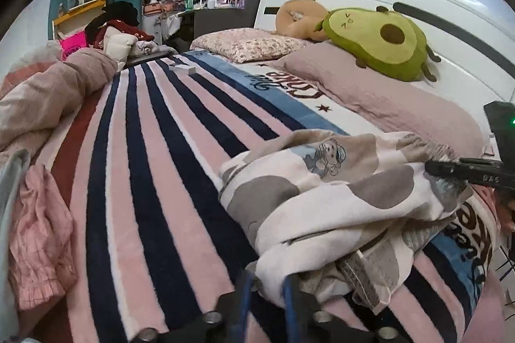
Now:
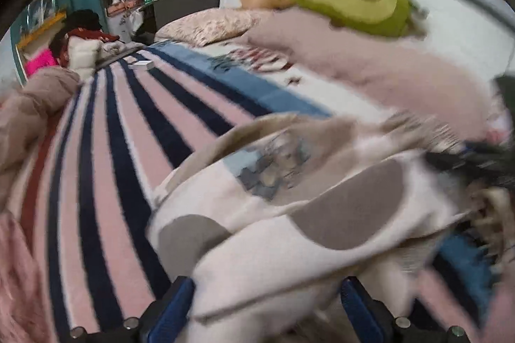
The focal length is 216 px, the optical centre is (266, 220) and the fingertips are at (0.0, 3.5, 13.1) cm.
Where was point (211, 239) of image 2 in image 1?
[286, 192]
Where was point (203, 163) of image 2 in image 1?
[276, 148]
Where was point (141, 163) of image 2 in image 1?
[198, 149]
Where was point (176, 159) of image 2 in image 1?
[232, 152]
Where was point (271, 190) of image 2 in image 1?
[323, 173]
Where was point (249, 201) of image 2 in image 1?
[310, 175]
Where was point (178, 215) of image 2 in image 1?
[259, 175]
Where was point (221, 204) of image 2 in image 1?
[293, 173]
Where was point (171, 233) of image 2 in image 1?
[252, 187]
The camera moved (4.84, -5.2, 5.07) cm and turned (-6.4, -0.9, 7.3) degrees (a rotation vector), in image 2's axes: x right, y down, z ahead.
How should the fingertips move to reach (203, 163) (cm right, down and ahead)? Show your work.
Same point in image 1: (276, 148)
Lens distortion: small
With the camera's turn undone = (276, 148) rotated by (6.4, 0.9, -7.3) degrees = (269, 119)
Disparity in x = 269 − 203 = 66 px
Pixels from centre = 269 − 266 = 3 px
Depth = (focal length × move right − pixels from centre × move ahead) / disparity = (216 × 4.84 − 3 × 5.07) / 66 = (1045.44 − 15.21) / 66 = 1030.23 / 66 = 15.6 cm
Right of the camera ≈ -4.8 cm
Down from the camera ≈ -4.4 cm
From the fingertips = (right, down, depth) − fingertips = (-4.8, -4.4, 15.6) − (0.0, 3.5, 13.1) = (-4.8, -7.9, 2.5) cm
Is that point where the fingertips would close? no
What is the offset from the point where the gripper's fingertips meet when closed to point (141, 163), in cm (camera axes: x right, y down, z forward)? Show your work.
Same point in image 1: (198, 149)
Lens distortion: too large to triangulate
Depth ≈ 23.2 cm
Right of the camera ≈ -15.8 cm
Down from the camera ≈ -7.1 cm
From the fingertips = (right, down, depth) − fingertips = (-15.8, -7.1, 23.2) − (0.0, 3.5, 13.1) = (-15.8, -10.6, 10.1) cm
Is that point where the fingertips would close? no
